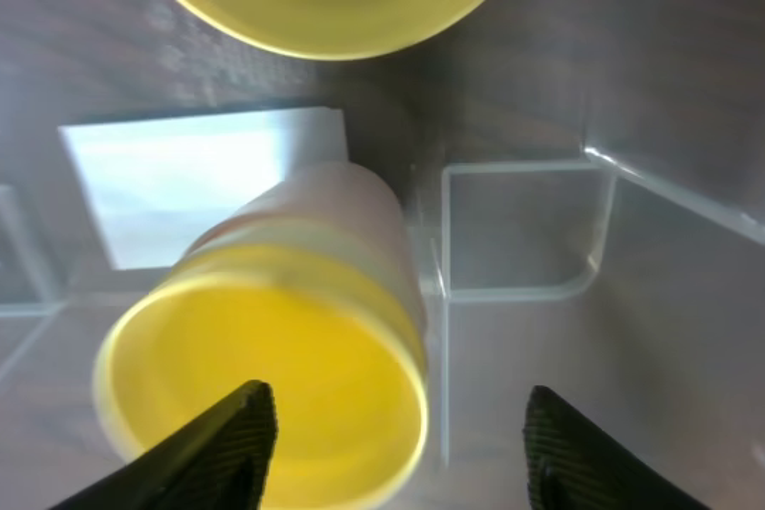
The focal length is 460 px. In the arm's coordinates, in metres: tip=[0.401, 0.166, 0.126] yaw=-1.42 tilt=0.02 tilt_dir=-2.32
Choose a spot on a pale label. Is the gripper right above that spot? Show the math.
Pale label: at (187, 179)
Spot straight below the gripper: (392, 209)
Gap right in the image: about -0.094 m
Gap up in the image: about 0.012 m
Image right, in the arm's axes = (cos(yaw), sin(yaw)) = (cos(-1.42), sin(-1.42)) = (0.150, -0.989)
Image up, in the arm's axes = (-sin(yaw), cos(yaw)) = (0.989, 0.150)
Move = gap right * image right + gap up * image up = -0.094 * (0.150, -0.989) + 0.012 * (0.989, 0.150) = (-0.002, 0.095) m
Goal = tip + move = (0.401, 0.166) + (-0.002, 0.095) = (0.399, 0.261) m
Length of the move = sqrt((-0.002)^2 + 0.095^2) = 0.095 m
Lined up (within 0.02 m)? 0.095 >= 0.02, so no
